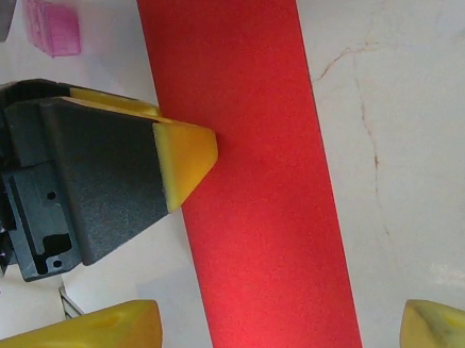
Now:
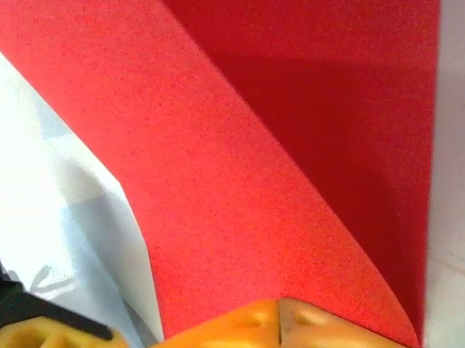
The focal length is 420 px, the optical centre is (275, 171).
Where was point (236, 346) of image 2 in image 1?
moved
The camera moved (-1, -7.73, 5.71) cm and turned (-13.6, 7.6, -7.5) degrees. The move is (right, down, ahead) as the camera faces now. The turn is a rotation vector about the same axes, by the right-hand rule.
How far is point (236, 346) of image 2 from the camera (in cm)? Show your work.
Same point in image 1: it moved, so can't triangulate
Depth ≈ 7.1 cm
